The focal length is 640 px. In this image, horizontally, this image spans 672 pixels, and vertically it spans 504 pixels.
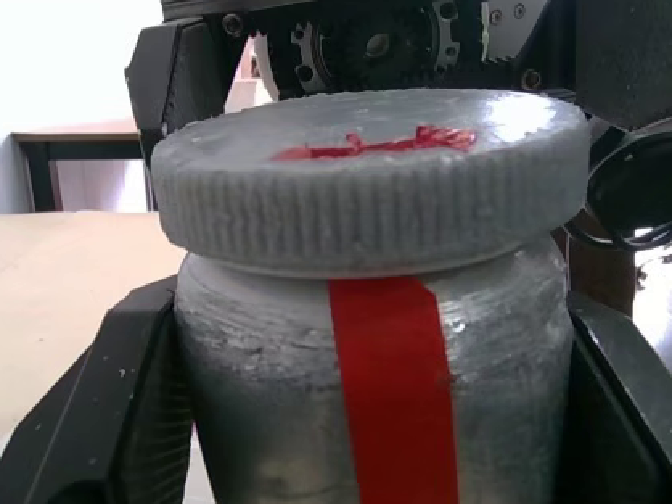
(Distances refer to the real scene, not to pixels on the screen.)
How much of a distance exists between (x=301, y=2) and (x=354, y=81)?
0.02 metres

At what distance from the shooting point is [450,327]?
0.203ft

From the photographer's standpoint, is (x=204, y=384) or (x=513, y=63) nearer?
(x=204, y=384)

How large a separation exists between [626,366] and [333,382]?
1.27 inches

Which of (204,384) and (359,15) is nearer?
(204,384)

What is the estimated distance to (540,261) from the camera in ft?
0.23

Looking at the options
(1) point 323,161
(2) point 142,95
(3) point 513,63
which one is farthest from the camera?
(3) point 513,63

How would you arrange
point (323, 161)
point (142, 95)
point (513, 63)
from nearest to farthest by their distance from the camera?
point (323, 161)
point (142, 95)
point (513, 63)

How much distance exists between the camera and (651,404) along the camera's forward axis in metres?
0.06

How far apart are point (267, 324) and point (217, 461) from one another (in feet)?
0.08

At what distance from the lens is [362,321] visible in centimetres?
6.2

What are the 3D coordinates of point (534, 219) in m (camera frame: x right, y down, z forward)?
(0.020, -0.003, 0.064)

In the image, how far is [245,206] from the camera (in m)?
0.06

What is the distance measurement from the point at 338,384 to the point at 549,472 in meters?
0.03

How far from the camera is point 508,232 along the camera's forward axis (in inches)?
2.47

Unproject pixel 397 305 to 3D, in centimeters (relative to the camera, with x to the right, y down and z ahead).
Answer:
(0.6, 0.5, 6.2)

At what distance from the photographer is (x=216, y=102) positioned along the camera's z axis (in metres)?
0.14

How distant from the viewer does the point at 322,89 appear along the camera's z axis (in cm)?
15.8

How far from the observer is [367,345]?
0.06 meters

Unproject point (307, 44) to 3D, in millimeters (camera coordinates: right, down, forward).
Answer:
(-7, -50, 152)

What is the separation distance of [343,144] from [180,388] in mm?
37
